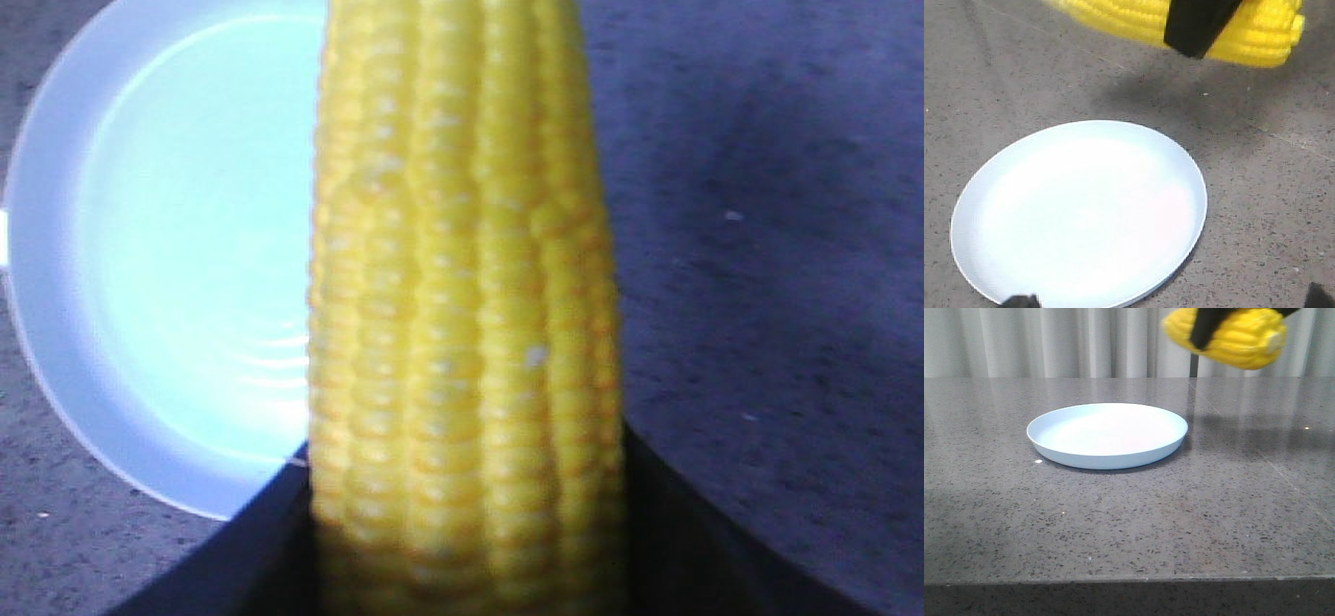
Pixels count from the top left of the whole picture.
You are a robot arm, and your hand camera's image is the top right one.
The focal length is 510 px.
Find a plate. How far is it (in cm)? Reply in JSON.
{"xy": [1079, 213], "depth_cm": 38.6}
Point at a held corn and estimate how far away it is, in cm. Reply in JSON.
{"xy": [1121, 13], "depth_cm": 33.1}
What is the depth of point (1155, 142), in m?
0.414
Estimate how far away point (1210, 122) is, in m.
0.450
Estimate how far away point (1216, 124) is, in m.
0.447
